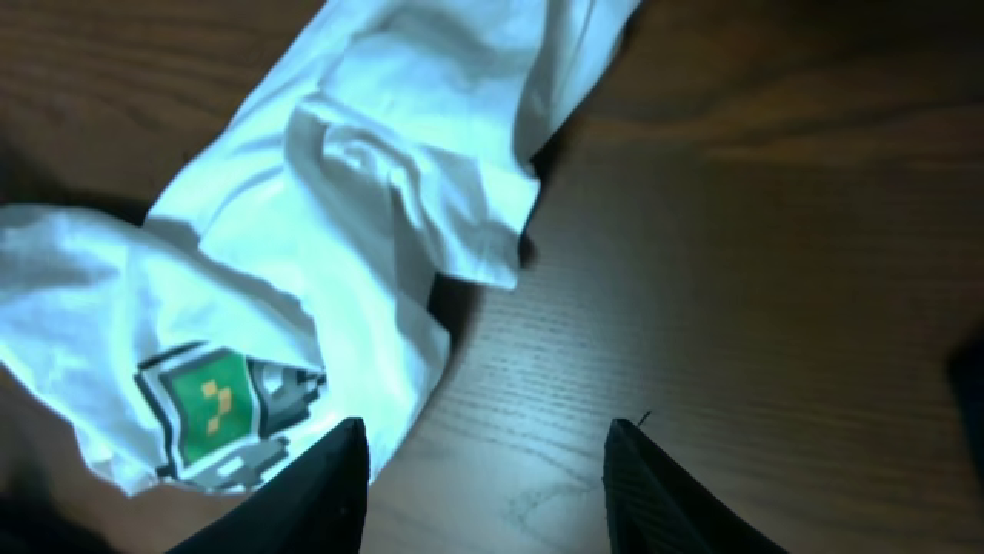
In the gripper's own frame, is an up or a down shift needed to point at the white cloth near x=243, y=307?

down

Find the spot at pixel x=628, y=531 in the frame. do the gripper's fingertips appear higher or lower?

higher

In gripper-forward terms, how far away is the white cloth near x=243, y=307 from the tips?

18.1 centimetres

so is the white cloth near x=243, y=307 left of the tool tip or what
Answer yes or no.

yes

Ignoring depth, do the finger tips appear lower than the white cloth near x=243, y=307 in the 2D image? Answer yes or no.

yes

